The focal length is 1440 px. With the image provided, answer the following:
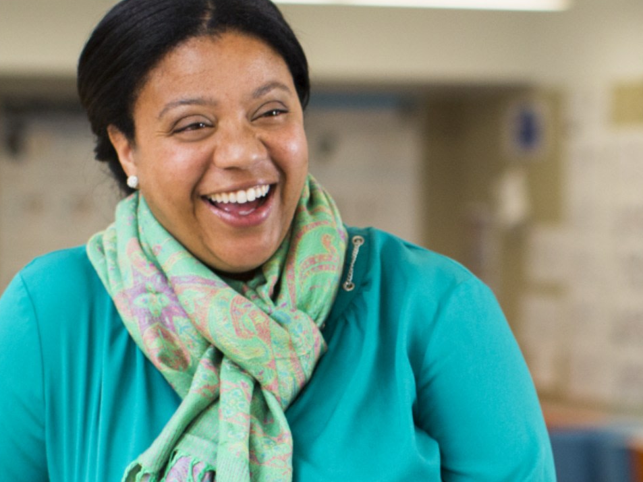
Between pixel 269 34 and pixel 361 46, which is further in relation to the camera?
pixel 361 46

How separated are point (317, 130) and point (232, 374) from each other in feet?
24.9

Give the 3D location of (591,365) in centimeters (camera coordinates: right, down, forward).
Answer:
(151, 70, 797)

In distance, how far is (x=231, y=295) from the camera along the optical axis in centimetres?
171

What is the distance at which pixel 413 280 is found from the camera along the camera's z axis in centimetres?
171

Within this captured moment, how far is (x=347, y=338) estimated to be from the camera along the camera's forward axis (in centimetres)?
170

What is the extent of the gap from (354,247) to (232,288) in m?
0.16

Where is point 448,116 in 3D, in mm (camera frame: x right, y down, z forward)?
(829, -818, 9432)

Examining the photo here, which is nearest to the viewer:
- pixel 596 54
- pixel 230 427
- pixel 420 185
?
pixel 230 427

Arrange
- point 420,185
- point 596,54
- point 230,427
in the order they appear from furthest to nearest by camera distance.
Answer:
point 420,185, point 596,54, point 230,427

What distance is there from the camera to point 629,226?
24.6 ft

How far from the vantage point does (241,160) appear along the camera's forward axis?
1.66m

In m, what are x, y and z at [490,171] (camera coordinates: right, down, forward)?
(1.04, -0.43, 8.87)

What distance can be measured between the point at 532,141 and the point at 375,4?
4.05 feet

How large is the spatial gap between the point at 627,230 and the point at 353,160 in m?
2.34

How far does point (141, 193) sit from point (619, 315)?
6.15 metres

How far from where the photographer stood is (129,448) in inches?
65.6

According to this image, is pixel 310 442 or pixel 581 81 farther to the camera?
pixel 581 81

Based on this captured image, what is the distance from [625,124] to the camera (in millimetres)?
7406

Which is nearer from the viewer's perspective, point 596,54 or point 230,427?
point 230,427

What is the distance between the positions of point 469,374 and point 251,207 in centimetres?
32

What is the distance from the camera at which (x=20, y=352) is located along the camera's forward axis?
5.51ft

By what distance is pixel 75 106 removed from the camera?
8920mm
